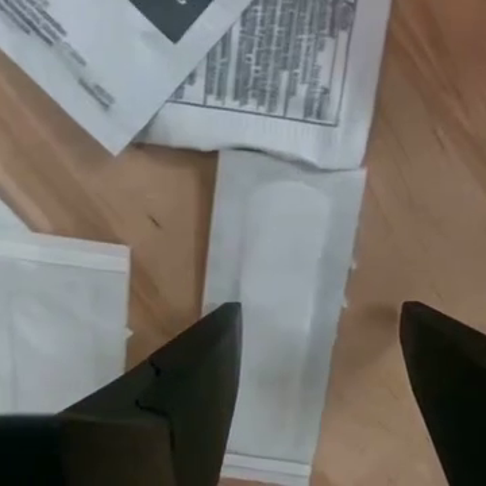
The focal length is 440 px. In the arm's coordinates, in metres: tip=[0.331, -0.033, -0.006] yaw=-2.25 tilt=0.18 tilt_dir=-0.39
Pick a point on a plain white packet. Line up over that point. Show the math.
Plain white packet: at (285, 213)
Spot straight below the gripper: (327, 315)
Gap right in the image: about -0.011 m
Gap up in the image: about 0.026 m
Image right, in the arm's axes = (cos(yaw), sin(yaw)) = (cos(-2.25), sin(-2.25)) = (-0.628, -0.778)
Image up, in the arm's axes = (-sin(yaw), cos(yaw)) = (0.778, -0.628)
Move = gap right * image right + gap up * image up = -0.011 * (-0.628, -0.778) + 0.026 * (0.778, -0.628) = (0.027, -0.008) m
Target = tip + move = (0.331, -0.033) + (0.027, -0.008) = (0.358, -0.041) m
Length of the move = sqrt(0.027^2 + (-0.008)^2) = 0.028 m
Lined up before moving (within 0.02 m)? 0.028 >= 0.02, so no
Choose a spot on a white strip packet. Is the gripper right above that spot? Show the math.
White strip packet: at (282, 103)
Spot straight below the gripper: (327, 315)
Gap right in the image: about -0.011 m
Gap up in the image: about 0.052 m
Image right, in the arm's axes = (cos(yaw), sin(yaw)) = (cos(-2.25), sin(-2.25)) = (-0.628, -0.778)
Image up, in the arm's axes = (-sin(yaw), cos(yaw)) = (0.778, -0.628)
Move = gap right * image right + gap up * image up = -0.011 * (-0.628, -0.778) + 0.052 * (0.778, -0.628) = (0.047, -0.024) m
Target = tip + move = (0.331, -0.033) + (0.047, -0.024) = (0.378, -0.057) m
Length of the move = sqrt(0.047^2 + (-0.024)^2) = 0.053 m
Lined up (within 0.02 m)? 0.053 >= 0.02, so no
